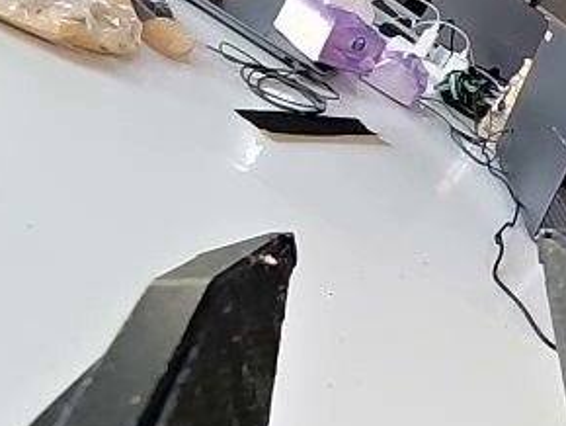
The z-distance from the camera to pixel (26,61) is 46.2 centimetres.
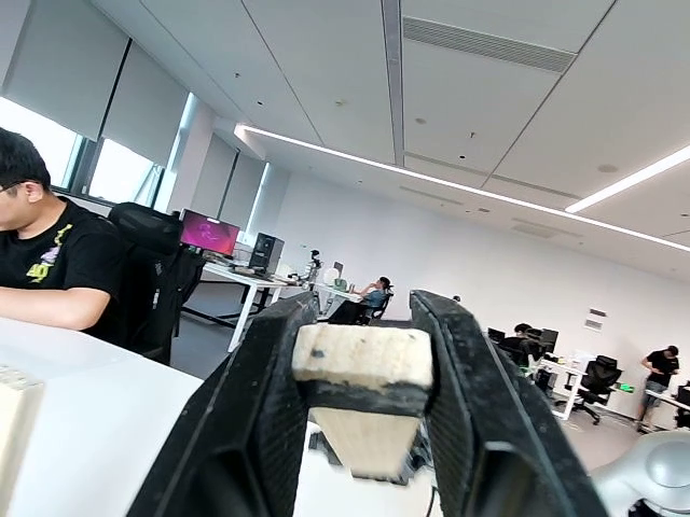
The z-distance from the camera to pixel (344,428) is 8.8 centimetres.
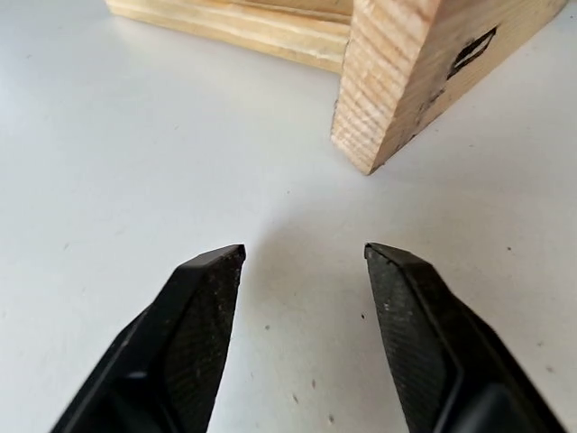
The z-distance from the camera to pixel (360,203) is 12.2 centimetres.
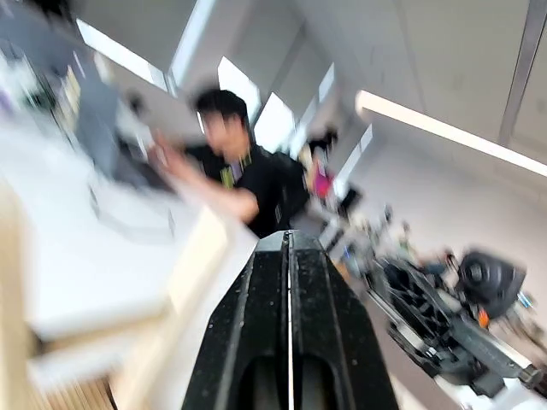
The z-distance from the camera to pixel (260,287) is 6.3 centimetres.
